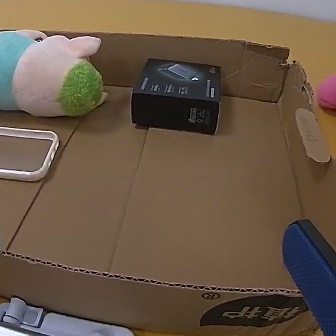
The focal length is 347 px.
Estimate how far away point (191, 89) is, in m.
0.387
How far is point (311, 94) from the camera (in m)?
0.340
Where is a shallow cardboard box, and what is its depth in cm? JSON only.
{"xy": [334, 182], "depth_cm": 24.6}
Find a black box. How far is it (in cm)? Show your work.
Pixel: (177, 98)
Opposite edges: (132, 91), (219, 100)
Apparent size = sqrt((219 - 132)^2 + (100 - 91)^2) = 87 px
Actual size ≈ 9.7 cm
Depth = focal length * actual size / apparent size = 347 * 9.7 / 87 = 38.7 cm
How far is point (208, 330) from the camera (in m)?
0.198
